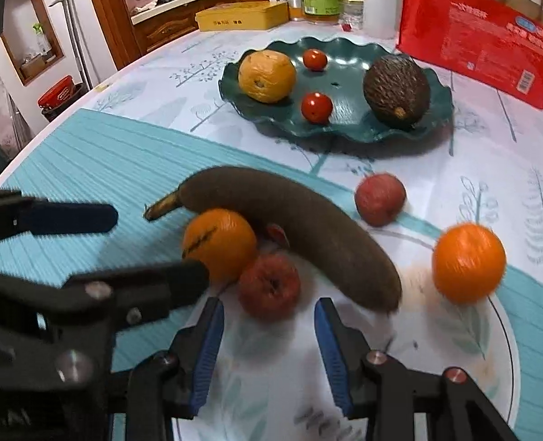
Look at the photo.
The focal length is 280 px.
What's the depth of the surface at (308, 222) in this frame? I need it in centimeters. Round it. 14 cm
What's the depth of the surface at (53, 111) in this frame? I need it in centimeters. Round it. 90 cm
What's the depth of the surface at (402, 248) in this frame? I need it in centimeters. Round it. 15 cm
